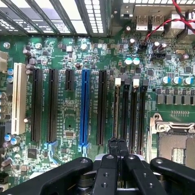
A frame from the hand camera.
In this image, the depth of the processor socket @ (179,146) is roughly nineteen centimetres.
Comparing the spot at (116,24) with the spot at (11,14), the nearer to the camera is the spot at (11,14).
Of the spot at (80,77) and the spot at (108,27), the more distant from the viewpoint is the spot at (80,77).
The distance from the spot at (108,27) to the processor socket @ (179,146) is sixteen centimetres.
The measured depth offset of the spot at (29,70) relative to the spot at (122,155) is eight centimetres.
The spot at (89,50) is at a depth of twenty centimetres.
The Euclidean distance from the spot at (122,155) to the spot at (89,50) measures thirteen centimetres.
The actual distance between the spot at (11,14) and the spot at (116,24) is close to eleven centimetres.
